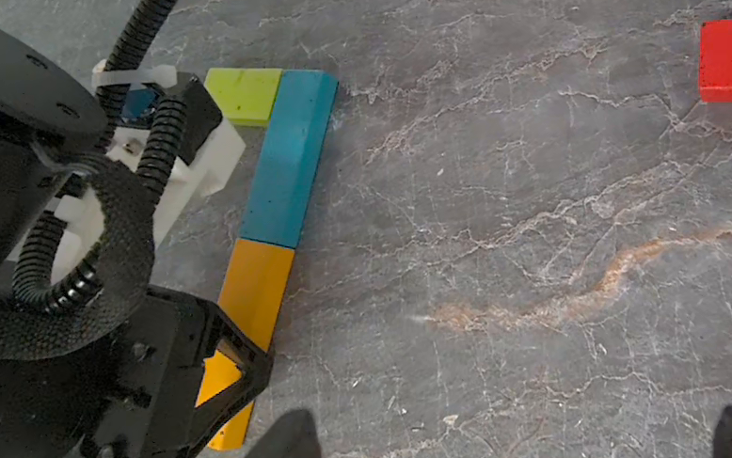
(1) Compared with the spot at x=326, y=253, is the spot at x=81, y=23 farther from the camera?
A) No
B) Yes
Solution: B
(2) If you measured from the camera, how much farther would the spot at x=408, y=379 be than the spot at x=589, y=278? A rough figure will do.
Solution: 4cm
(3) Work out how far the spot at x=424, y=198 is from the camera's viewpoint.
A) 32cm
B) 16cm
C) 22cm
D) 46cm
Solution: A
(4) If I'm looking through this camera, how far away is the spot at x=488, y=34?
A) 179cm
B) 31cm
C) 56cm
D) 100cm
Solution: B
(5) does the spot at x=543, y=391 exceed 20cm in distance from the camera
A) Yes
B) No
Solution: A
